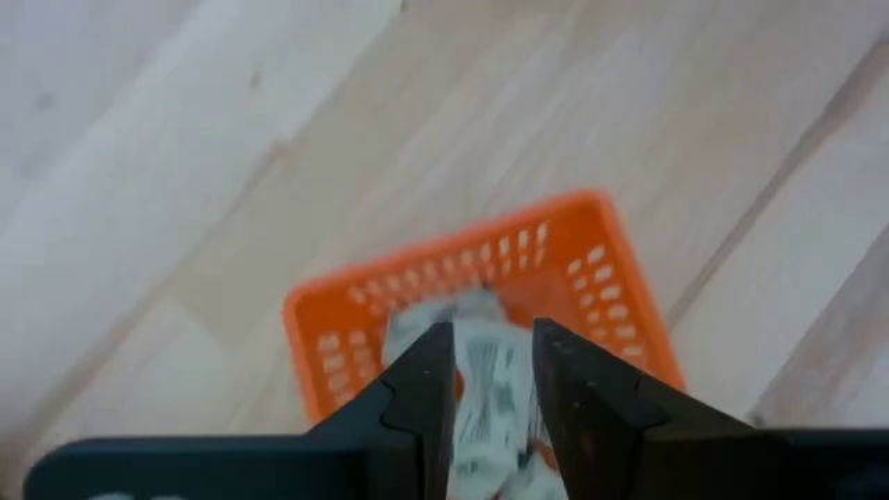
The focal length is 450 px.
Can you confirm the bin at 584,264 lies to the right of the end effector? Yes.
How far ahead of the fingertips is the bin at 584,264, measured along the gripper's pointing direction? Around 6.3 cm.
